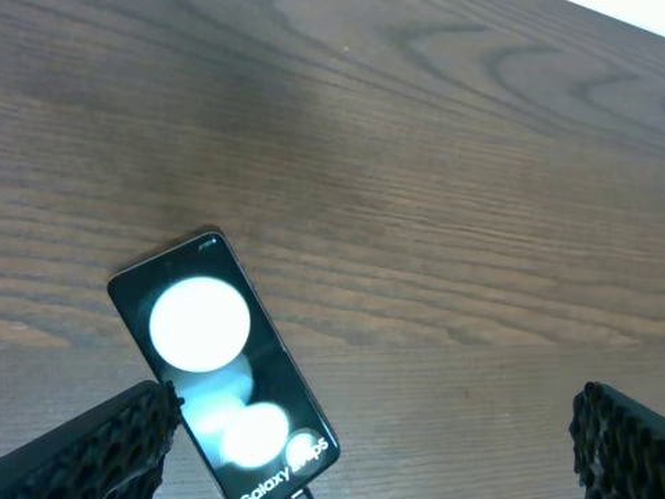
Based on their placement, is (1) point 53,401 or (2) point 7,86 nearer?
(1) point 53,401

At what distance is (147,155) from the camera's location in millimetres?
291

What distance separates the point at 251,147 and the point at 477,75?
0.215 m

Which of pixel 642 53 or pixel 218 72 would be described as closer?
pixel 218 72

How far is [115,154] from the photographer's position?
0.285 metres

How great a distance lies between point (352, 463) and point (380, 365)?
0.213ft

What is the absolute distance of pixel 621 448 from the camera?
79mm

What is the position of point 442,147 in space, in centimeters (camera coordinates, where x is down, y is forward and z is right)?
(-8.3, 36.1, 9.0)

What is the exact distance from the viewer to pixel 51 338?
0.257 m

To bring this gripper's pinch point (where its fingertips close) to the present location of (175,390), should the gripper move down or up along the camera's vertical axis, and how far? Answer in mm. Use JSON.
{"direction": "down", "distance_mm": 46}

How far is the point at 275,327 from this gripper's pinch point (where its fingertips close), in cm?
20.0

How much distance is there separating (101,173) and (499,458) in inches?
13.01

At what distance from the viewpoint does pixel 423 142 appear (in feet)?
1.168

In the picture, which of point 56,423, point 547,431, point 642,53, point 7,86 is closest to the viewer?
point 56,423

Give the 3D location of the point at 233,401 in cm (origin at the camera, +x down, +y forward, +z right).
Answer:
(8.9, 27.0, -5.7)

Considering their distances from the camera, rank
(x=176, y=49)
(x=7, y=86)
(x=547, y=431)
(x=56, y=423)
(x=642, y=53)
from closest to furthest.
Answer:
(x=56, y=423)
(x=7, y=86)
(x=176, y=49)
(x=547, y=431)
(x=642, y=53)

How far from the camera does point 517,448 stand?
0.328 metres

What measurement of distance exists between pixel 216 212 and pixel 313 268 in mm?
72

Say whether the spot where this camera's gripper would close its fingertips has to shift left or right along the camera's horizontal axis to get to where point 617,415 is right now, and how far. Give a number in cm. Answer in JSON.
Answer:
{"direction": "right", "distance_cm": 4.6}

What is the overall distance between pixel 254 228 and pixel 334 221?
0.056 meters

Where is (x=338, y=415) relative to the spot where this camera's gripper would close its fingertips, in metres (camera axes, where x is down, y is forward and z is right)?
(0.074, 0.199, -0.004)

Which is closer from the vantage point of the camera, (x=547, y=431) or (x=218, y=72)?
(x=218, y=72)

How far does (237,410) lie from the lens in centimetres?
27.0

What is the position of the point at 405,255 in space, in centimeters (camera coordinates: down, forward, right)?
(0.5, 33.1, 5.4)

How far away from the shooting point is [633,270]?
0.401 meters

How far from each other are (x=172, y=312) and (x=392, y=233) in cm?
15.8

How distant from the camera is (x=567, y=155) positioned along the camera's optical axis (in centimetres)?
40.3
